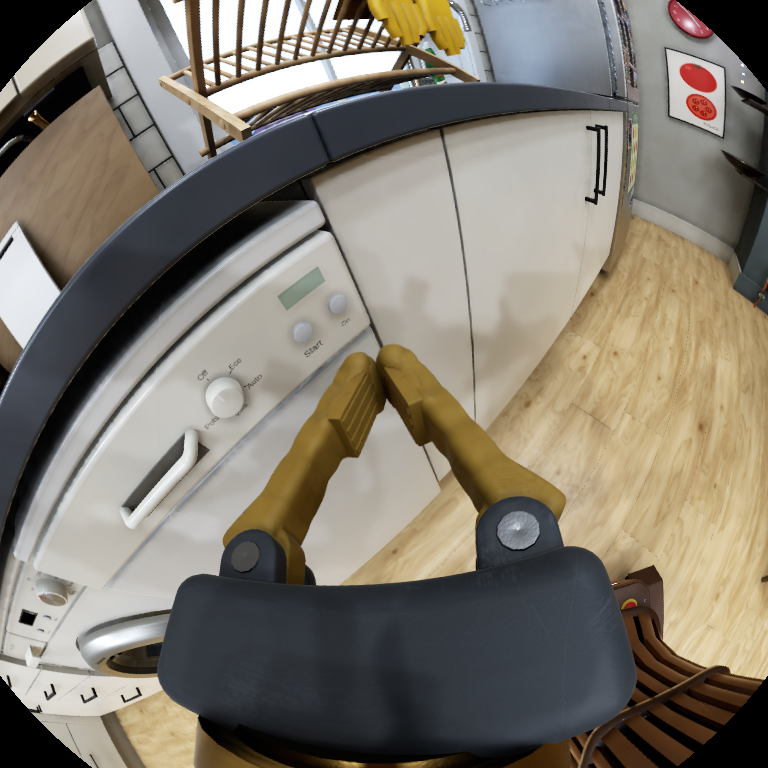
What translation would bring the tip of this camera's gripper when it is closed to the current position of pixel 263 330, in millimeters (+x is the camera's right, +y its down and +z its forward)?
(-83, -32, 53)

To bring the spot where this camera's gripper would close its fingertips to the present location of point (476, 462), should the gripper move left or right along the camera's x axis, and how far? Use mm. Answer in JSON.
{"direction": "right", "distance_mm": 25}

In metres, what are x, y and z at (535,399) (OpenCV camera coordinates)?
(0.530, 0.054, 0.923)

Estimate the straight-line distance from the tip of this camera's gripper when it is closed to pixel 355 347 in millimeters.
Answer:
133

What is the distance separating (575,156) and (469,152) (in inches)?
16.16

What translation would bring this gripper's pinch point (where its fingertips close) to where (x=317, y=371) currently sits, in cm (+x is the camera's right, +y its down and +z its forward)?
(-5.7, -0.6, 11.5)

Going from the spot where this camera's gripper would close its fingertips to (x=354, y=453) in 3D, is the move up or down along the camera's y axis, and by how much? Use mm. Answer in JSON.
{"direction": "down", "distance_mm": 31}

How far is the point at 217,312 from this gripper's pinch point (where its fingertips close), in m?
0.118

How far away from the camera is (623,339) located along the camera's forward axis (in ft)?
3.043

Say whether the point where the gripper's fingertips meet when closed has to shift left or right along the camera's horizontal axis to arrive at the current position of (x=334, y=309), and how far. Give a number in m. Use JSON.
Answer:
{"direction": "left", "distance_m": 0.037}

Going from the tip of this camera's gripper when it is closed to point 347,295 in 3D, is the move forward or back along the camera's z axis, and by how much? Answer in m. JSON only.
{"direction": "forward", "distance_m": 0.086}

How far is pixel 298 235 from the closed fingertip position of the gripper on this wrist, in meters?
0.118

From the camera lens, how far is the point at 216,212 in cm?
12.3

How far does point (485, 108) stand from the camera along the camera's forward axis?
184mm

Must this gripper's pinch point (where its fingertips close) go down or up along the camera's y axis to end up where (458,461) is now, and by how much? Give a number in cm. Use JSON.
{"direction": "down", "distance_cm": 2.6}

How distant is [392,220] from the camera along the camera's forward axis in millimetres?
227

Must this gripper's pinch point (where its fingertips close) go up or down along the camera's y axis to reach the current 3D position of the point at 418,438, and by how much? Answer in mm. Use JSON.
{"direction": "down", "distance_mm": 25}

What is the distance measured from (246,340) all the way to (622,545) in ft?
3.345

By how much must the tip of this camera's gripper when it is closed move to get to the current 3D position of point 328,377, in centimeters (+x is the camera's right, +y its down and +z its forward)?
(-4.9, -0.1, 12.5)

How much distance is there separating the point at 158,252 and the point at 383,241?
0.591 feet
